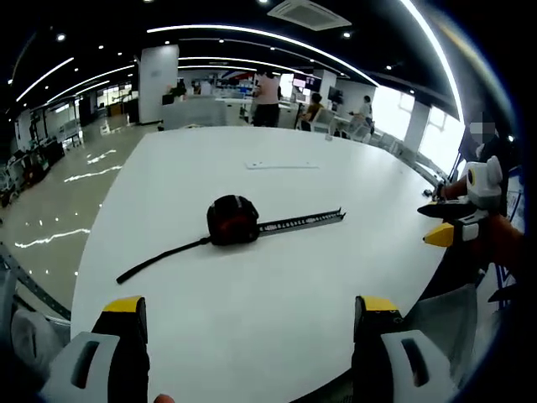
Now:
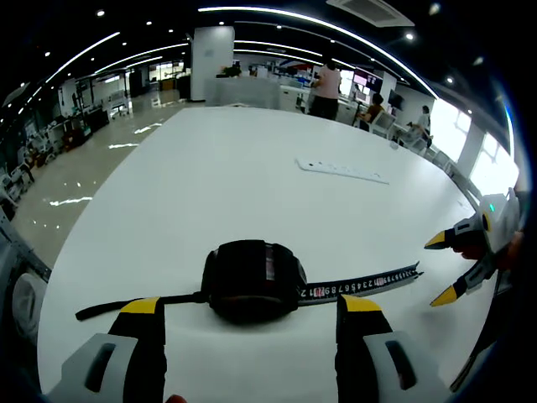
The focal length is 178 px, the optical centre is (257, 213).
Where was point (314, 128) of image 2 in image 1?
[256, 136]
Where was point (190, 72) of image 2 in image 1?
[138, 95]
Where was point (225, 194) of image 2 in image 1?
[202, 189]
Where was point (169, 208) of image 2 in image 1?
[168, 203]
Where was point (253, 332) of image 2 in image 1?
[239, 252]
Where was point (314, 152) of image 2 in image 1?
[258, 155]
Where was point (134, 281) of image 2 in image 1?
[159, 245]
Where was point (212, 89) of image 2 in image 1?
[168, 114]
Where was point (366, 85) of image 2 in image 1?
[305, 86]
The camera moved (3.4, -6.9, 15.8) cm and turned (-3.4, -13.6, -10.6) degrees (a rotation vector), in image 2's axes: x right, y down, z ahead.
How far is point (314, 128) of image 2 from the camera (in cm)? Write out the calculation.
Same point in image 1: (256, 136)
Lens distortion: too large to triangulate
Depth ≈ 64.5 cm
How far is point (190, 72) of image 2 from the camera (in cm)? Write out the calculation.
Same point in image 1: (138, 95)
Lens distortion: too large to triangulate
Depth ≈ 384.9 cm
